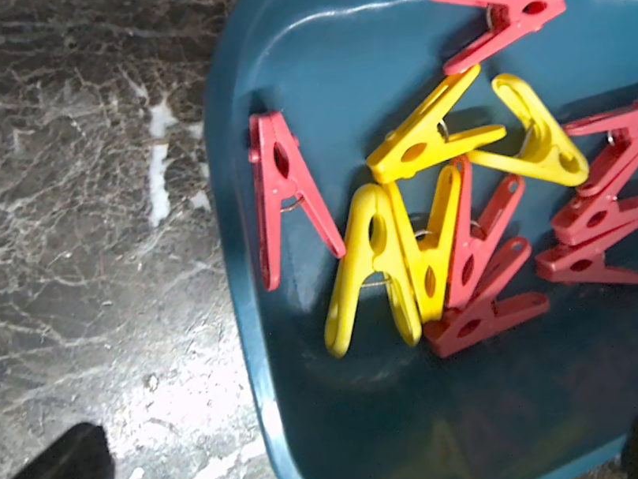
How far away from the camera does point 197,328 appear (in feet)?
0.66

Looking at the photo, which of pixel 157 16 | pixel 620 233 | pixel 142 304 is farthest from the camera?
pixel 620 233

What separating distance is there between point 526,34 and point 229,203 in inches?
5.90

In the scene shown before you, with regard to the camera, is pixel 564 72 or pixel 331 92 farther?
pixel 564 72

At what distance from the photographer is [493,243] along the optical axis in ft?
0.69

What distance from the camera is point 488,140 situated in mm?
198

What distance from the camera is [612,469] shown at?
0.28 m

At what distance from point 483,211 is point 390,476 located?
0.10m

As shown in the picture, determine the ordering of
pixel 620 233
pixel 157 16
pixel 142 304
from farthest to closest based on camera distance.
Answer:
pixel 620 233
pixel 142 304
pixel 157 16

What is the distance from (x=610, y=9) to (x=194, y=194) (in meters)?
0.19

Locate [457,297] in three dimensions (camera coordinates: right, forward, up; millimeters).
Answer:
(55, 211, -20)

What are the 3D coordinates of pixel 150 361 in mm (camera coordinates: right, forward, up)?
(-58, 200, -38)

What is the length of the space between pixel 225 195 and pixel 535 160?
0.14 meters

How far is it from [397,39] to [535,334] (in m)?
0.13

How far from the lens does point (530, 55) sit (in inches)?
8.15

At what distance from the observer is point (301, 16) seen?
6.99 inches

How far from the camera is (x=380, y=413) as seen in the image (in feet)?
0.66

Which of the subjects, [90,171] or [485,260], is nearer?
[90,171]

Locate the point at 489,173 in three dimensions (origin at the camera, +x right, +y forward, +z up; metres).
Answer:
(0.071, 0.213, 0.026)

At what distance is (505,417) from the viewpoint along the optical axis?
194 mm

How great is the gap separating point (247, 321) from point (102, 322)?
80 millimetres

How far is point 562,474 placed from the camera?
173 millimetres

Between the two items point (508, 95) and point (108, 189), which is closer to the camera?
point (108, 189)
